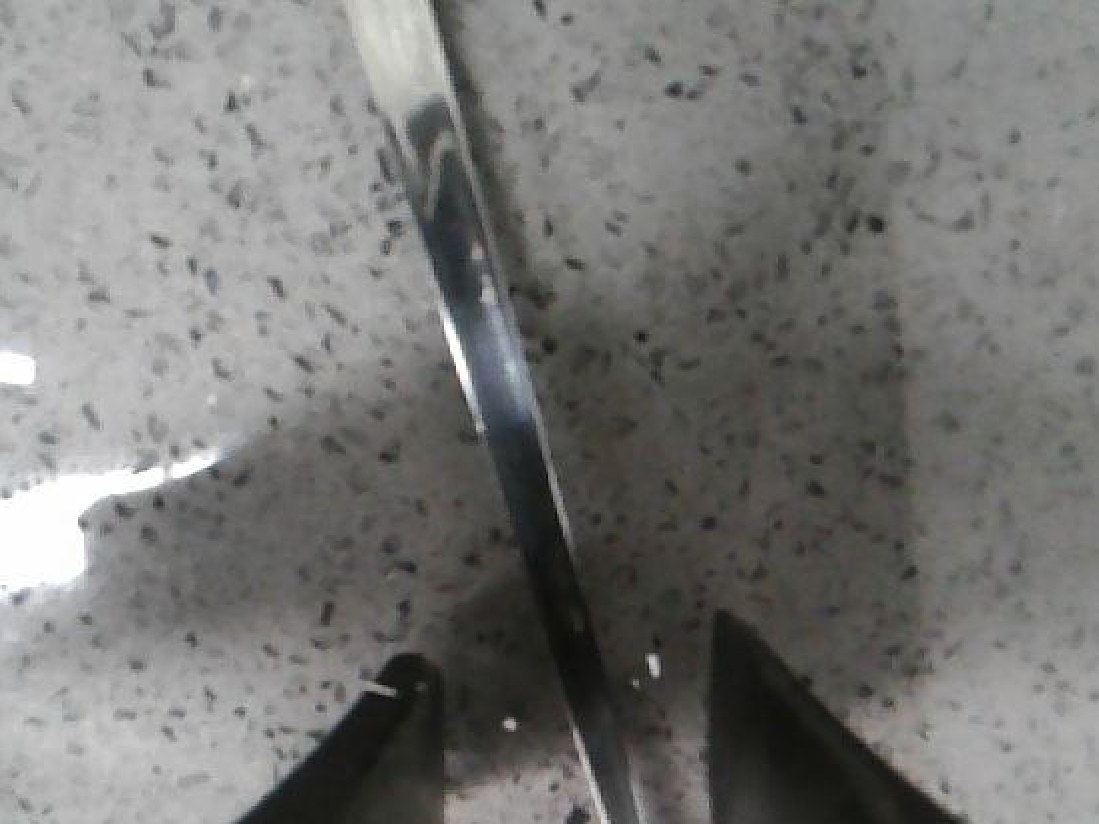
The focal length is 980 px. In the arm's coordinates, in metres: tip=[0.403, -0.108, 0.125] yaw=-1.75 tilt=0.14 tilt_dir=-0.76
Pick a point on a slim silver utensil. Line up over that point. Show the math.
Slim silver utensil: at (399, 38)
Spot straight below the gripper: (579, 676)
Error right in the picture ≈ -0.017 m
Error up in the picture ≈ 0.077 m
Picture right, in the arm's axes = (cos(yaw), sin(yaw)) = (cos(-1.75), sin(-1.75)) = (-0.178, -0.984)
Picture up, in the arm's axes = (-sin(yaw), cos(yaw)) = (0.984, -0.178)
Move = error right × picture right + error up × picture up = -0.017 × (-0.178, -0.984) + 0.077 × (0.984, -0.178) = (0.079, 0.003) m
Goal = tip + move = (0.403, -0.108) + (0.079, 0.003) = (0.482, -0.105) m
Distance to move = √(0.079² + 0.003²) = 0.079 m
Lined up already (within 0.02 m)? 0.079 ≥ 0.02, so no
